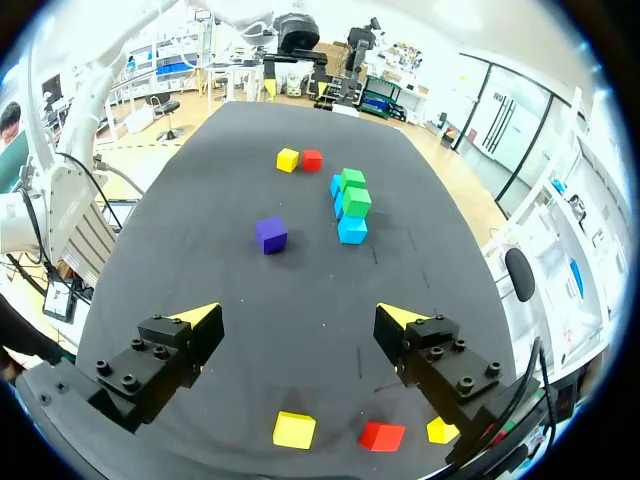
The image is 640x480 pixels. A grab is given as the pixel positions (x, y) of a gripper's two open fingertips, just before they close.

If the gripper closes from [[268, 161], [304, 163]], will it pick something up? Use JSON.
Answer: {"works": false, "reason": "blocked"}

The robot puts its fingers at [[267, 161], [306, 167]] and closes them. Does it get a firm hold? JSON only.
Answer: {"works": false, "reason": "blocked"}

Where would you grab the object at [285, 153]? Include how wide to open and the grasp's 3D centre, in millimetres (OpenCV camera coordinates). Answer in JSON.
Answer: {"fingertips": [[275, 159], [300, 168]], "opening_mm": 52, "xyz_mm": [-35, -130, 384]}

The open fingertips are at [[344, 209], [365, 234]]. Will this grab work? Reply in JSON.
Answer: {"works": false, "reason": "finger_hits_object"}

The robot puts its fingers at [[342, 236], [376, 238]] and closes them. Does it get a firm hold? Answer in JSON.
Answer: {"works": false, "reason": "misses"}

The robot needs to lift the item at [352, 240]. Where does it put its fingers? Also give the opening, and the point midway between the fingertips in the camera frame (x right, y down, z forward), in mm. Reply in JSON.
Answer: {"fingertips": [[335, 214], [370, 218]], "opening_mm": 52, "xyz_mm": [66, -23, 288]}

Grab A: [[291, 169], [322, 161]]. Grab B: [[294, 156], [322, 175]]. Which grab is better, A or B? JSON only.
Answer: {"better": "B", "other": "blocked"}

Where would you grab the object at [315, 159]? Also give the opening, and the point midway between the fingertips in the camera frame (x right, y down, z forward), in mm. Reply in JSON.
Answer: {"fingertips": [[296, 155], [329, 173]], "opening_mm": 81, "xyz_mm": [12, -136, 399]}

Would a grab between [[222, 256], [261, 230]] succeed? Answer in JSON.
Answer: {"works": false, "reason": "finger_hits_object"}

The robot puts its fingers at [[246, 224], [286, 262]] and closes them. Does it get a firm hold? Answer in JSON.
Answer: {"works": true}

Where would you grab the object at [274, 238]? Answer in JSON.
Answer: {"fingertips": [[250, 245], [289, 233]]}

